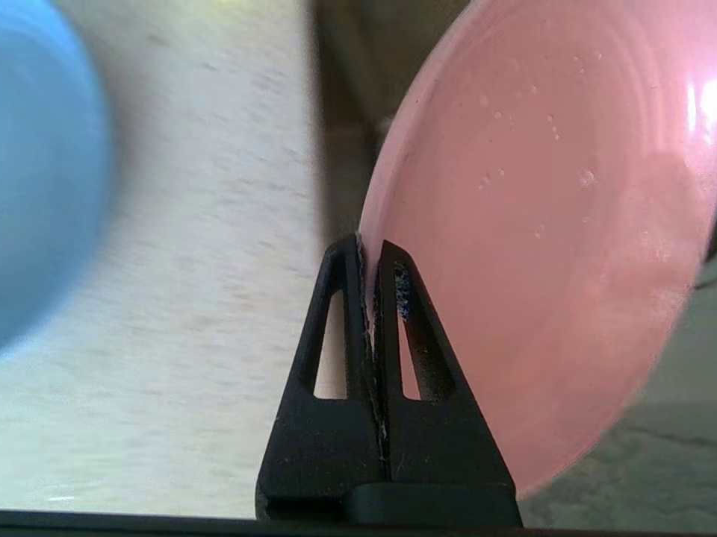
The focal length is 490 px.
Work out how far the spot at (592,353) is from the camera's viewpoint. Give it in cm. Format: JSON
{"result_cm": 22.3}
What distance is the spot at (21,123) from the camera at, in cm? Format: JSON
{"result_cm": 24.0}
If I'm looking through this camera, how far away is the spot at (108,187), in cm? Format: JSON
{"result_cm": 23.1}
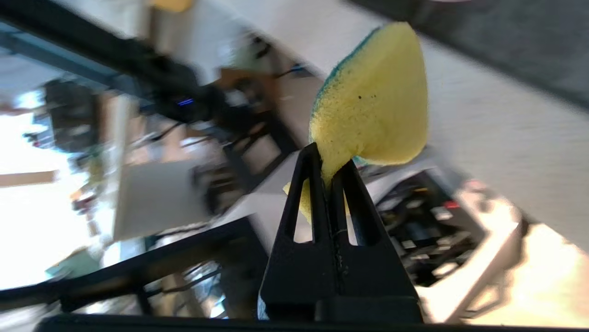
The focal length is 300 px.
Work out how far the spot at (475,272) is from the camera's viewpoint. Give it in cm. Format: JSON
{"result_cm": 88.3}
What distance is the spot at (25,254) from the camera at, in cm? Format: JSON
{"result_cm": 258.7}
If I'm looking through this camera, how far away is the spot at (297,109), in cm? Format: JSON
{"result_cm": 164.2}
